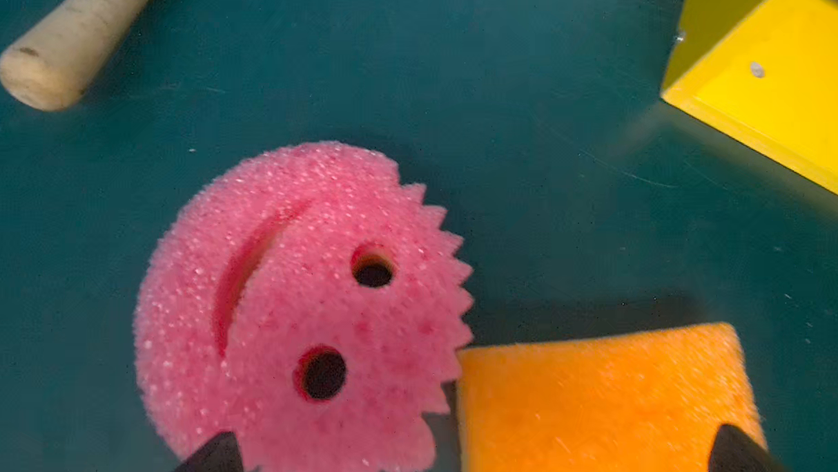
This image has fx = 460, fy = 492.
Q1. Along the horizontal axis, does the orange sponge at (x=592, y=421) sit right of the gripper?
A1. yes

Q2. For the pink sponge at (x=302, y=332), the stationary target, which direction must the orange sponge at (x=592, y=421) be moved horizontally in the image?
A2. left

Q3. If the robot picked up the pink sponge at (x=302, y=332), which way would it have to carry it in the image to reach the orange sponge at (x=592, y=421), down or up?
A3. down

